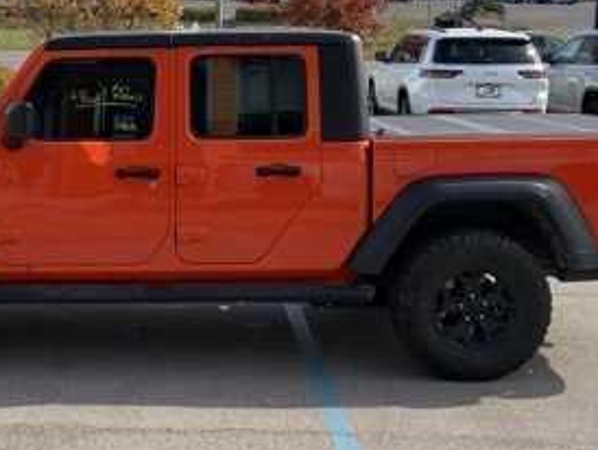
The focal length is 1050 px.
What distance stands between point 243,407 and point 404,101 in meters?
10.6

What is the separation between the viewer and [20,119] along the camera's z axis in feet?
16.2

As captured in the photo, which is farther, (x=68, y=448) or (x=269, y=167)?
(x=269, y=167)

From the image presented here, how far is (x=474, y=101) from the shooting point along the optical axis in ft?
46.9

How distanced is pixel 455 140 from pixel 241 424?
1781mm

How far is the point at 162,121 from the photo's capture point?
17.0ft

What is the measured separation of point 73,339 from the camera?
19.6 feet

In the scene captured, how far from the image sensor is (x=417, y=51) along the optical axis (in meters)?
15.1

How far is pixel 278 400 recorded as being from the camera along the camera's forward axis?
16.8 ft

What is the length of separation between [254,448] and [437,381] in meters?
1.33

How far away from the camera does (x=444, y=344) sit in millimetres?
5390

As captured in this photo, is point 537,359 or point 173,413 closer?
point 173,413

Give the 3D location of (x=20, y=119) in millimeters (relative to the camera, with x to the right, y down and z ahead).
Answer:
(-1347, -513, 4951)

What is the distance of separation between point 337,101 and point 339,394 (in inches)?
57.2

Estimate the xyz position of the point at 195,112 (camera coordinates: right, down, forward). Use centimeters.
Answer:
(-52, -56, 521)

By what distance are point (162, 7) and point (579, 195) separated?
1521 centimetres

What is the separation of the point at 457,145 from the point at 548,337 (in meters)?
1.63

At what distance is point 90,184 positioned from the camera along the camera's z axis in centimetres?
512

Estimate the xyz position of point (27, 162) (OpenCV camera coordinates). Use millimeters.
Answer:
(-1350, -309, 5089)

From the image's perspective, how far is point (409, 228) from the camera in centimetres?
527
